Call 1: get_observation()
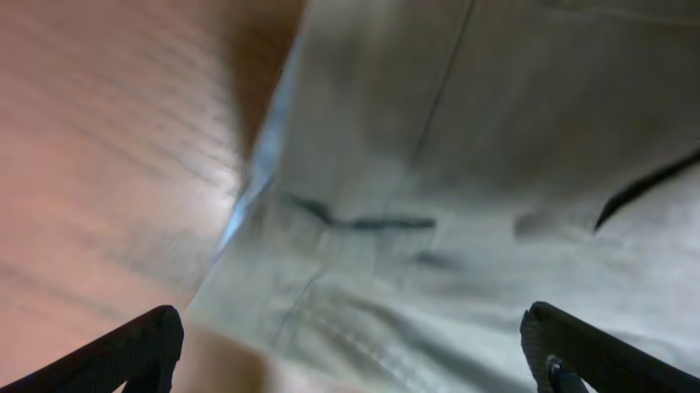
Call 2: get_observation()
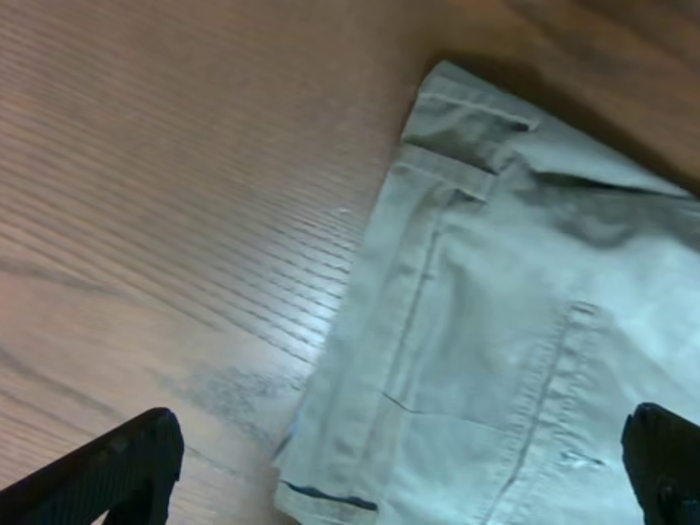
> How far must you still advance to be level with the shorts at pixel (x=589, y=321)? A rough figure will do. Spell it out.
Twelve centimetres.
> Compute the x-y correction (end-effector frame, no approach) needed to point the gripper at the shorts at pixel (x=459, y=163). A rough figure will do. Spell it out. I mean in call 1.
Right: four centimetres, then up: three centimetres.
